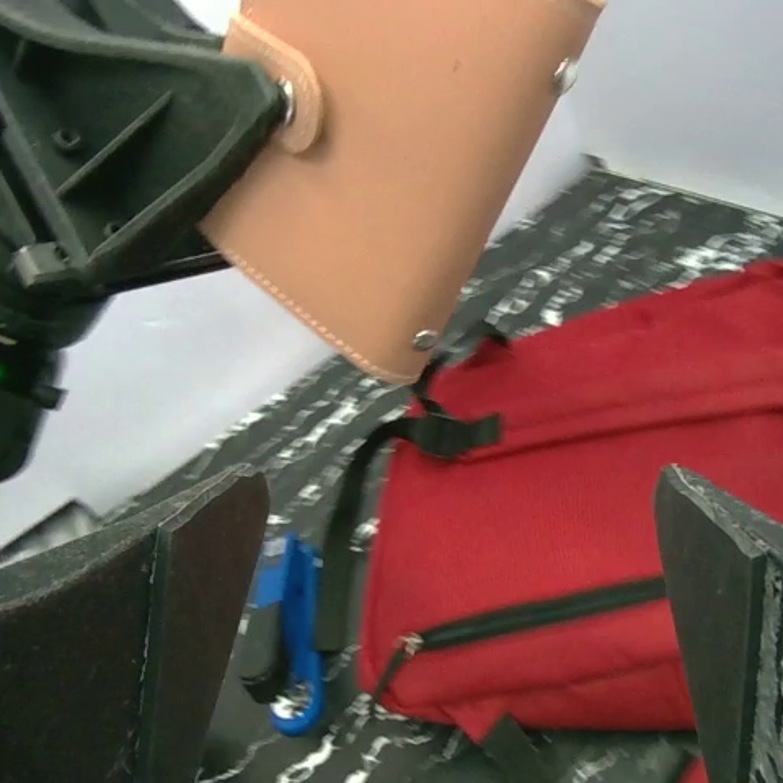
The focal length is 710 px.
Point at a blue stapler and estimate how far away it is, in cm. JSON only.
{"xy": [278, 656], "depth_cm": 45.8}
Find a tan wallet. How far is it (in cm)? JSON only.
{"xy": [428, 80], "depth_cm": 15.1}
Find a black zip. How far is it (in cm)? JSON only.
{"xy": [509, 620], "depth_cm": 41.2}
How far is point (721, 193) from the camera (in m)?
0.774
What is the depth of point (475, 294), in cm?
78.3
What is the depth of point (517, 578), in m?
0.430
